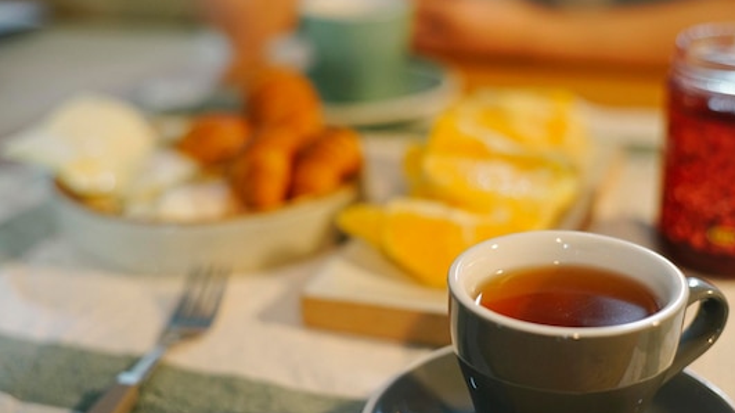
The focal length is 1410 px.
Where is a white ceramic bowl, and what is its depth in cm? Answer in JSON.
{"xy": [202, 239], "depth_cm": 69.8}
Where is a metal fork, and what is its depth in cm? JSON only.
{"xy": [118, 401], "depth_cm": 58.2}
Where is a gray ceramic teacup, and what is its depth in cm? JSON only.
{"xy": [570, 369], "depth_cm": 49.3}
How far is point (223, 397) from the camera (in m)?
0.603
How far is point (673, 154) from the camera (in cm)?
66.9
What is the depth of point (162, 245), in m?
0.699
